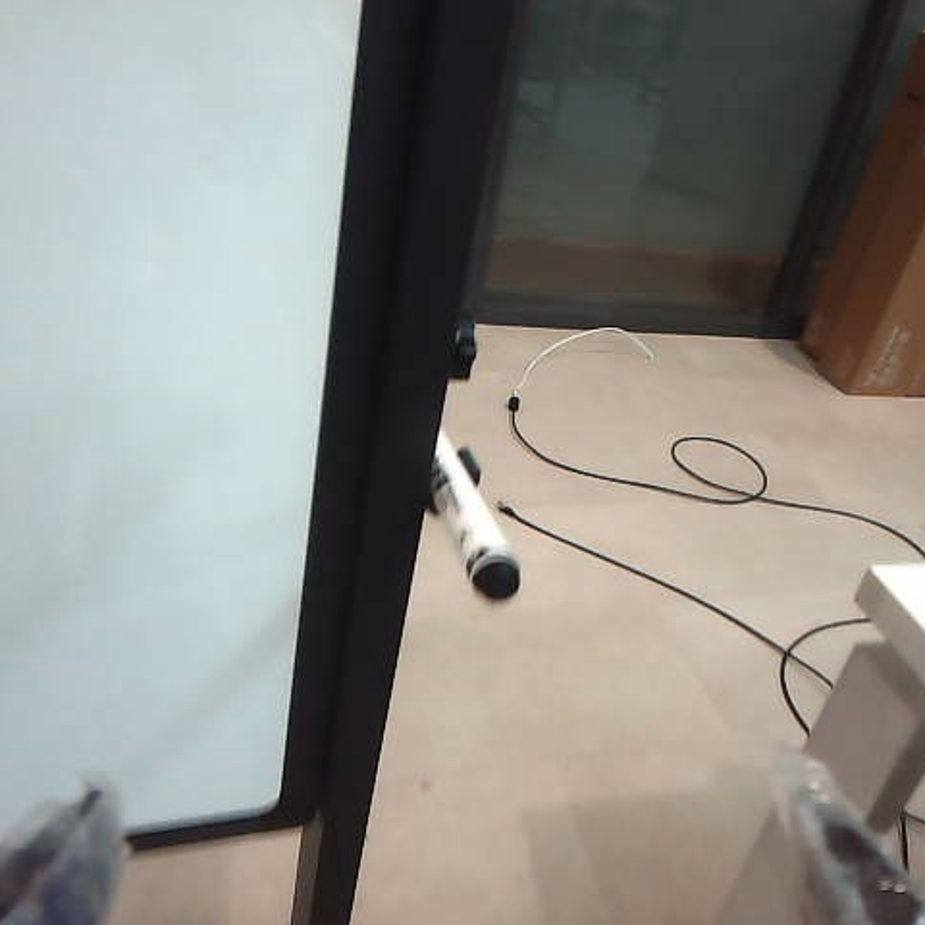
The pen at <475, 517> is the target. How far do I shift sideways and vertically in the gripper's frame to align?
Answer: 13 mm to the left; 80 mm down
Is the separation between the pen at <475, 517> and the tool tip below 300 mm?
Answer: yes
